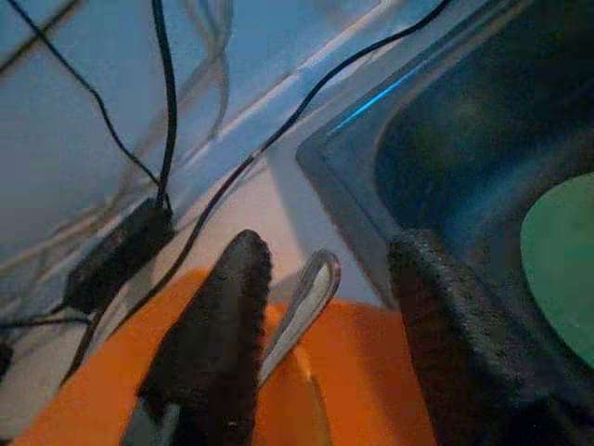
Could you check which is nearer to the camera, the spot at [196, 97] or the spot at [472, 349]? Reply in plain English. The nearer one is the spot at [472, 349].
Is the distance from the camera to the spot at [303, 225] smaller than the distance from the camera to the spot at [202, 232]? Yep
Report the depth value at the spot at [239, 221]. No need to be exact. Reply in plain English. Close to 34 centimeters.
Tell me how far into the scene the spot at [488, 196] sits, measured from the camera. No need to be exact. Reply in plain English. The camera is 38 centimeters from the spot at [488, 196].
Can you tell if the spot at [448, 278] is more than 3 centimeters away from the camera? Yep
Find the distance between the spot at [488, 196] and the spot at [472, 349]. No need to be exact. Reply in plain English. About 36 centimeters, straight-line.
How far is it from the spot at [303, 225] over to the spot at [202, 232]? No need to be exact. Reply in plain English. I'd say 12 centimeters.
